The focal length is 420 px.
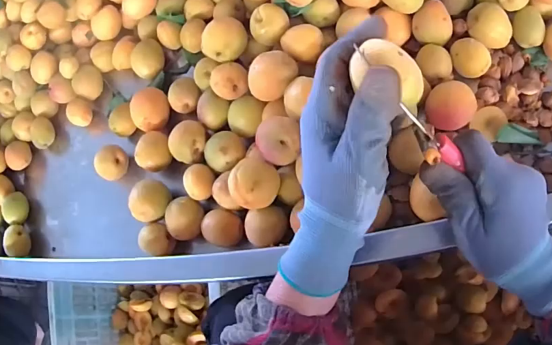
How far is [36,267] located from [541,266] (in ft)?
1.738

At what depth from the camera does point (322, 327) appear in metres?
0.279

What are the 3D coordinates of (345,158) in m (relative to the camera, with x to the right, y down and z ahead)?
(0.039, -0.008, 0.233)

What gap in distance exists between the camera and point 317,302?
10.96 inches

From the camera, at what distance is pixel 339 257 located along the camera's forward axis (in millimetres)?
262

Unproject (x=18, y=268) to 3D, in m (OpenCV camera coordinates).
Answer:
(-0.341, 0.136, 0.465)

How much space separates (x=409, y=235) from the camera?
411 millimetres

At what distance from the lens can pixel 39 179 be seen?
0.564 m

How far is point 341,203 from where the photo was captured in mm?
243

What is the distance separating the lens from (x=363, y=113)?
228mm

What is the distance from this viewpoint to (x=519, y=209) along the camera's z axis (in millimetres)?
231

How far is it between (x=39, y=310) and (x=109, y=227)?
68.3 centimetres

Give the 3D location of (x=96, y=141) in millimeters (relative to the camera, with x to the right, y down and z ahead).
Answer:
(-251, -34, 545)

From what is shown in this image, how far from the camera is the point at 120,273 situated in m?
0.426
